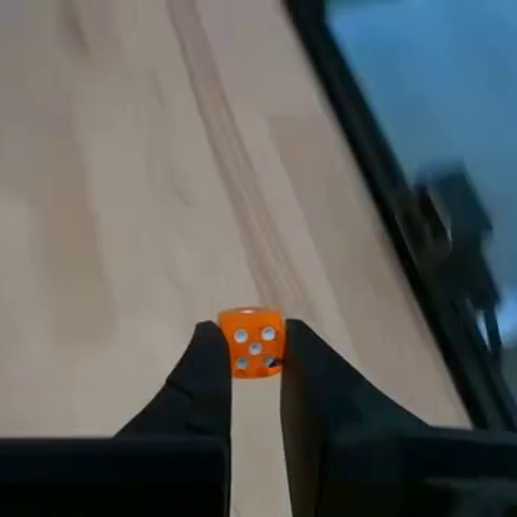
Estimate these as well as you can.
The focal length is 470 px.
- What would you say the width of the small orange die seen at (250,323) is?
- 11 millimeters
